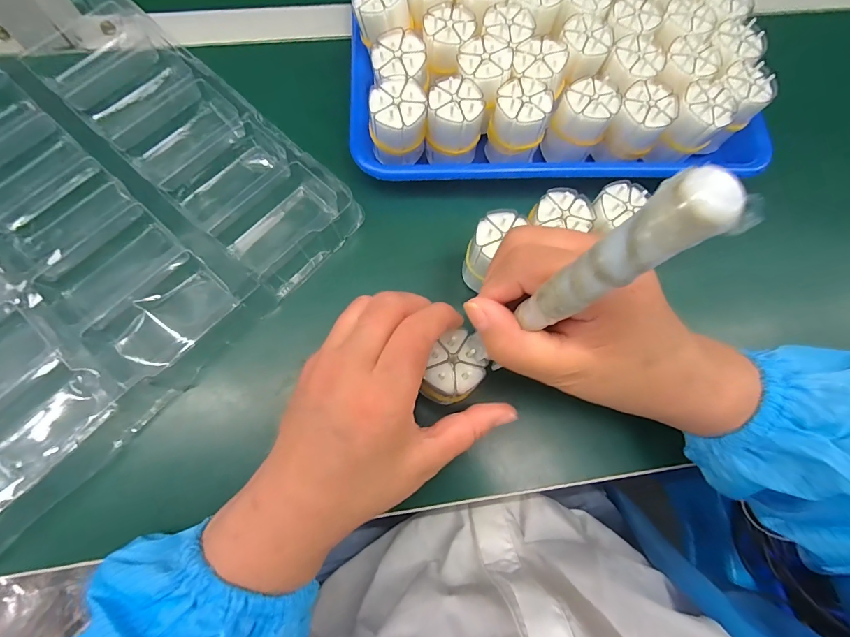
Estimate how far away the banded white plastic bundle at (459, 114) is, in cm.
29.3
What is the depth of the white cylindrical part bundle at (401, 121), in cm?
28.9
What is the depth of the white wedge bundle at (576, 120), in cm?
30.0
